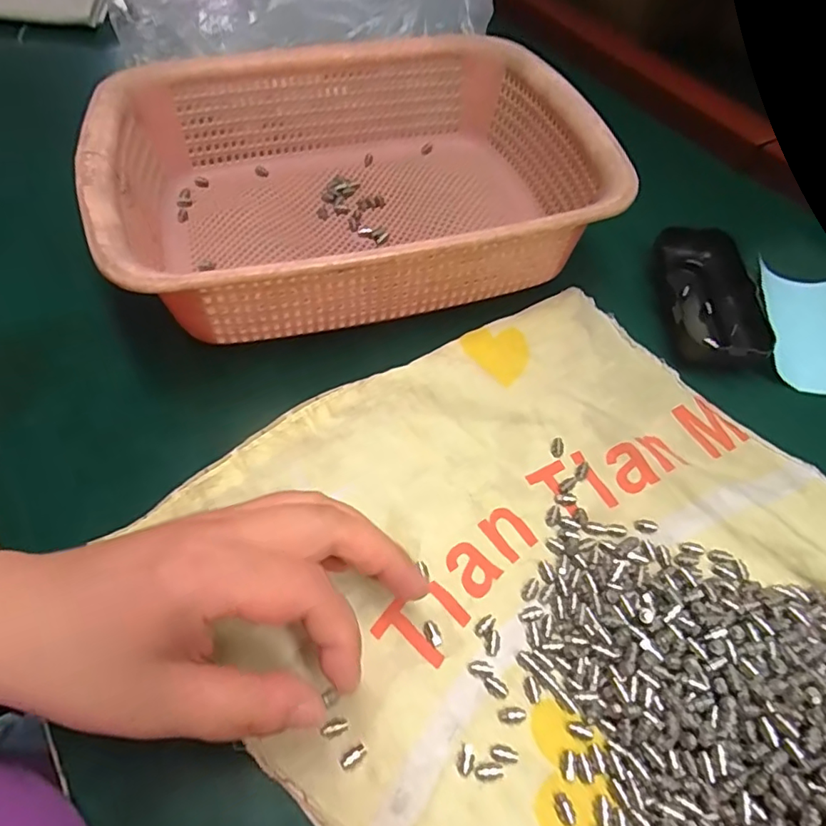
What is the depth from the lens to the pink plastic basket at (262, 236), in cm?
35.0
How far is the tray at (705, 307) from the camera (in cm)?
34.2
